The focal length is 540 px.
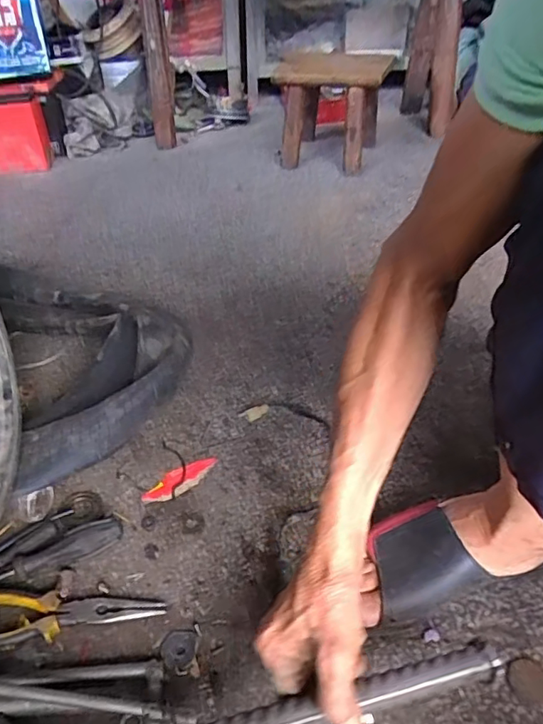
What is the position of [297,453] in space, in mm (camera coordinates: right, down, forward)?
(29, 109, 632)

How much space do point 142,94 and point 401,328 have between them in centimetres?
150.5

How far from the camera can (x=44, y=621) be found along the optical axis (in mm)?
437

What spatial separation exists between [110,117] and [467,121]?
1.456 m

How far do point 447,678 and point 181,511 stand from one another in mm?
293

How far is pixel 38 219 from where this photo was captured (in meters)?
1.132

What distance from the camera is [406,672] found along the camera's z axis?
365mm

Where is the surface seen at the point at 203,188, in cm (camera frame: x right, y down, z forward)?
(-16.4, -39.6, 127.7)

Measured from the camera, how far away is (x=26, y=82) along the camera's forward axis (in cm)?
132.5

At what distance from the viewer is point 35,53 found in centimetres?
135.1

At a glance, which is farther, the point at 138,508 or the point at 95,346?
the point at 95,346

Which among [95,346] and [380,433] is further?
[95,346]

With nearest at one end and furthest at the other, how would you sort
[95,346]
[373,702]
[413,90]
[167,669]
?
1. [373,702]
2. [167,669]
3. [95,346]
4. [413,90]

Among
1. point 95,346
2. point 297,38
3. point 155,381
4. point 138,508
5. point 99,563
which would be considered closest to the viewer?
point 99,563

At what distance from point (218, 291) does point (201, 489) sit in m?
0.425

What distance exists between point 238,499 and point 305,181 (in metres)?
0.960

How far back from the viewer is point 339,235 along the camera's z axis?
1.115 meters

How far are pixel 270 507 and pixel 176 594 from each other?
5.39 inches

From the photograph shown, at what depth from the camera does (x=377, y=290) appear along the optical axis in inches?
15.30

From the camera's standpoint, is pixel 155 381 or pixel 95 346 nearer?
pixel 155 381

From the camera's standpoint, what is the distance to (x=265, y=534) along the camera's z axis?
0.539 m

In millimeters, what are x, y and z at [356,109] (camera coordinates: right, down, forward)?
(181, -553, 1281)

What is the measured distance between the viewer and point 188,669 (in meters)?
0.424
